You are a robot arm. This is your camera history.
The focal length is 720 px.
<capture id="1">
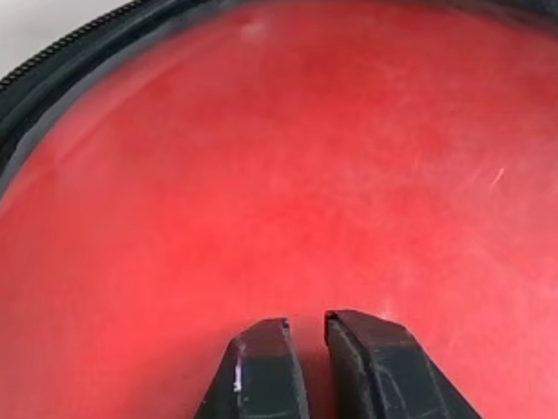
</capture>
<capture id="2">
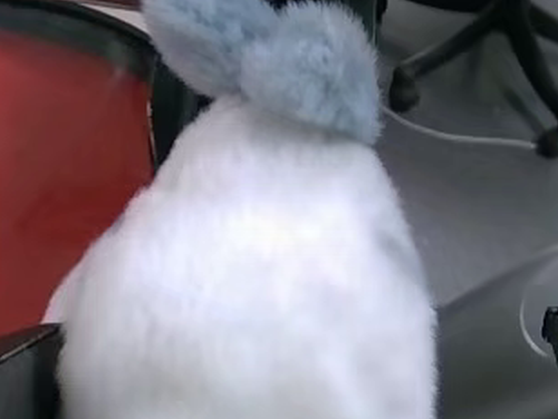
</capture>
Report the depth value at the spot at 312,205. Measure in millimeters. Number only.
82
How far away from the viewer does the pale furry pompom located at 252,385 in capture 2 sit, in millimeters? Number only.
75
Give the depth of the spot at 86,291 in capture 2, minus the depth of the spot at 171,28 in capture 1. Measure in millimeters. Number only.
-52
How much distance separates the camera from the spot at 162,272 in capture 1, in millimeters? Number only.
111
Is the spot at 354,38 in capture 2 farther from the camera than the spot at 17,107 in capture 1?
no
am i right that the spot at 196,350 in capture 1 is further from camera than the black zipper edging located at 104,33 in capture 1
no
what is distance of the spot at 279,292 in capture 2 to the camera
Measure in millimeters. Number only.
77
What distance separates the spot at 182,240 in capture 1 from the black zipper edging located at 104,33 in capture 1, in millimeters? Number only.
45
